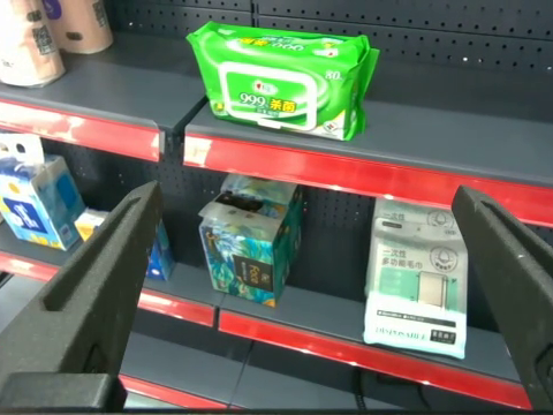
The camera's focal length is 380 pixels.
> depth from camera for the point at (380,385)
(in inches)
Roughly 36.3 in.
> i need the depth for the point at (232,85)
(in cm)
Roughly 42.1 cm.
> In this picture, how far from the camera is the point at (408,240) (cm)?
Roughly 68.8 cm.
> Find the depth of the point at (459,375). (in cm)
Roughly 62.7 cm.
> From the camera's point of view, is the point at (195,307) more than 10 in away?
Yes.
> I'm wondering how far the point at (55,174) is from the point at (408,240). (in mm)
Roughly 681 mm.
